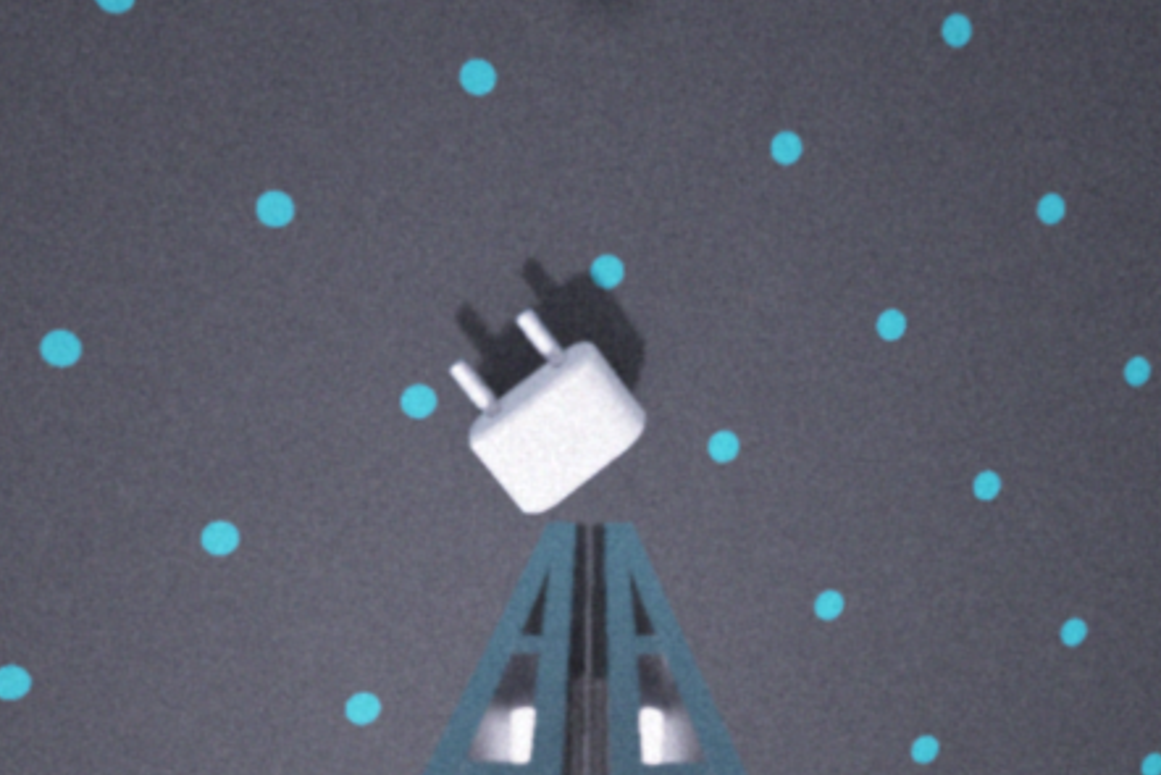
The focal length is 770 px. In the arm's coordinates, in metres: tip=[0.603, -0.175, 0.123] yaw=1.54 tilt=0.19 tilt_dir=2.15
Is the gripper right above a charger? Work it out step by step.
Charger: pixel (552, 421)
Spot straight below the gripper: (540, 426)
Error right in the picture ≈ 0.003 m
Error up in the picture ≈ 0.001 m
Picture right, in the arm's axes = (cos(yaw), sin(yaw)) = (cos(1.54), sin(1.54)) = (0.031, 1.000)
Picture up, in the arm's axes = (-sin(yaw), cos(yaw)) = (-1.000, 0.031)
Move = error right × picture right + error up × picture up = 0.003 × (0.031, 1.000) + 0.001 × (-1.000, 0.031) = (-0.001, 0.003) m
Target = tip + move = (0.603, -0.175) + (-0.001, 0.003) = (0.602, -0.172) m
Length of the move = √((-0.001)² + 0.003²) = 0.003 m
Lined up (within 0.02 m)? 0.003 < 0.02, so yes
